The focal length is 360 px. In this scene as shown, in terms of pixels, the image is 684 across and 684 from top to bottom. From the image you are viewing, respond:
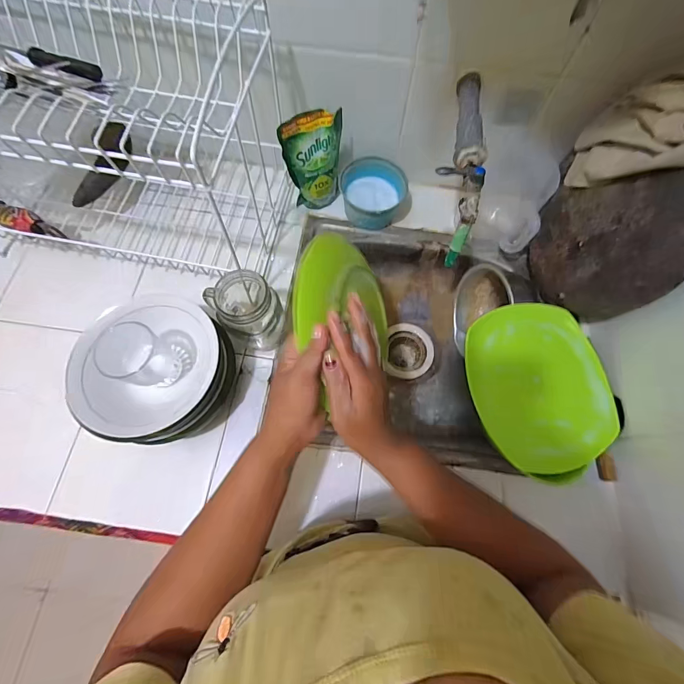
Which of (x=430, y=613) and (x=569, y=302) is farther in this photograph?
(x=569, y=302)

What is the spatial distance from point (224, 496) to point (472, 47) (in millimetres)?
616

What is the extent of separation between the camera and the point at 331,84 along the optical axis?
521mm

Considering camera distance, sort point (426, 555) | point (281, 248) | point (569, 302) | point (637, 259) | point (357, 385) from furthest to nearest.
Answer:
point (281, 248)
point (569, 302)
point (637, 259)
point (357, 385)
point (426, 555)

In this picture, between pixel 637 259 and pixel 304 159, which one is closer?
pixel 637 259

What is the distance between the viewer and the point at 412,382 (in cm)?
65.6

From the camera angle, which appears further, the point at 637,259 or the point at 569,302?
the point at 569,302

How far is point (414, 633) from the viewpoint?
0.678 feet

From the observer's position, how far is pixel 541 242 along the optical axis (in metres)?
0.54

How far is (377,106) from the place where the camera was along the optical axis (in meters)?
0.55

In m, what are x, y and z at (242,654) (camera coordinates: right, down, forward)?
(-0.053, 0.168, 0.205)

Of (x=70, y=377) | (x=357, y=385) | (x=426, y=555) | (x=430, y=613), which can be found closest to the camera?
(x=430, y=613)

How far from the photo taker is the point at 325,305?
1.218ft

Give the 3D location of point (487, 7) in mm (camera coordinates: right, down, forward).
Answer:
(186, -427, 424)

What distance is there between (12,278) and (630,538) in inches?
38.75

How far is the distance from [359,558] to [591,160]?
53.9 centimetres

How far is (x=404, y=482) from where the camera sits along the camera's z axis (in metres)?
0.36

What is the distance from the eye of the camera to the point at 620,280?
1.366 ft

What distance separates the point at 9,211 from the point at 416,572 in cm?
68.5

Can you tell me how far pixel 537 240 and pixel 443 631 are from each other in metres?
0.55

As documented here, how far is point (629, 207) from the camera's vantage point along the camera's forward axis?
0.41 metres

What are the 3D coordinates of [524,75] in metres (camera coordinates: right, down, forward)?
(0.242, -0.354, 0.444)

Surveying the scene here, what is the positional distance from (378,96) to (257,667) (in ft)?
2.15
